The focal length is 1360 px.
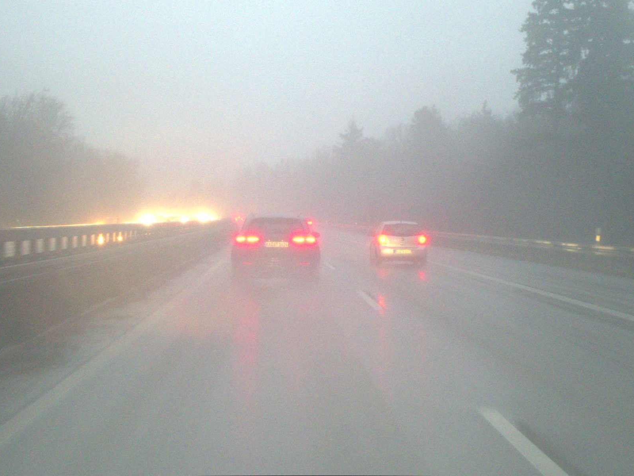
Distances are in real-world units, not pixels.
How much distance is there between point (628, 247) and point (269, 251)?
18.1 meters

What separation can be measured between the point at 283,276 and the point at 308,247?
0.76 m

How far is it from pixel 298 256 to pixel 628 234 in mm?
18055

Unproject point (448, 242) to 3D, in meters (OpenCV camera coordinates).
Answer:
(4.01, 0.12, 41.42)

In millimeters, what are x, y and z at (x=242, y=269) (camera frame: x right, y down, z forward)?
(-1475, 615, 26836)

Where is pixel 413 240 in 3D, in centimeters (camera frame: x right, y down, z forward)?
(295, 9, 4139)

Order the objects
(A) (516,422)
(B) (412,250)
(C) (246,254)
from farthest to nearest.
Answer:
(B) (412,250), (C) (246,254), (A) (516,422)

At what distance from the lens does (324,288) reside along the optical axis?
27.0m

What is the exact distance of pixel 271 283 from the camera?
88.5ft

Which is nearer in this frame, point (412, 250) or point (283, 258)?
point (283, 258)

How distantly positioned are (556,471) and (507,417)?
2286 millimetres

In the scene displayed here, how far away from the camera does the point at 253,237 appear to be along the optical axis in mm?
27046

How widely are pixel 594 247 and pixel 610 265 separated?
2.42 ft

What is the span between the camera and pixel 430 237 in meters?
41.4

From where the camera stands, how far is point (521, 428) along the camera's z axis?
9709mm

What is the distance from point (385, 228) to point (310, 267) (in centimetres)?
1468

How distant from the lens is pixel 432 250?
41.5m

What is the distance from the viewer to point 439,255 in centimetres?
4142

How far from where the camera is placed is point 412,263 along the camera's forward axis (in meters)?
41.4

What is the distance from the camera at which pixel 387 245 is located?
136 ft

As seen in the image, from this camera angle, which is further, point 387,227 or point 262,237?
point 387,227

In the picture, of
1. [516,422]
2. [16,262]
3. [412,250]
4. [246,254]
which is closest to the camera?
[516,422]

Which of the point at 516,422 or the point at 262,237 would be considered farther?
the point at 262,237
